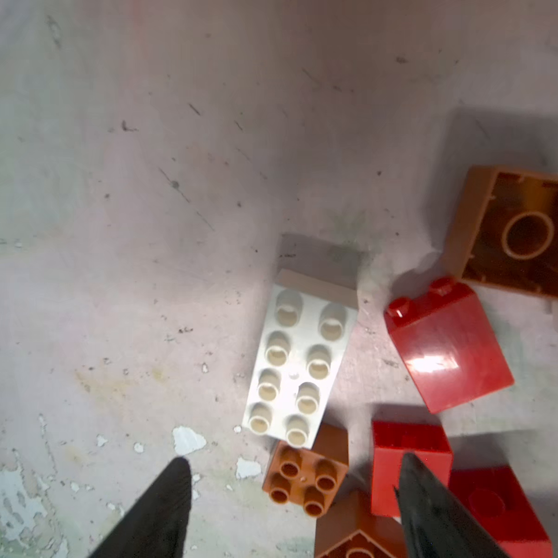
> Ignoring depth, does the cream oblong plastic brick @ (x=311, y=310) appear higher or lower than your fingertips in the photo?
The cream oblong plastic brick @ (x=311, y=310) is higher in the photo.
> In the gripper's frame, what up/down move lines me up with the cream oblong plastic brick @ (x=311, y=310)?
Move 1.1 in up.
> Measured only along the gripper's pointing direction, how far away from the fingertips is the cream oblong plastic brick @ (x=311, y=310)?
Still 1.5 in.
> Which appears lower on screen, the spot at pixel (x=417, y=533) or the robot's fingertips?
In the image, the spot at pixel (x=417, y=533) appears lower than the robot's fingertips.
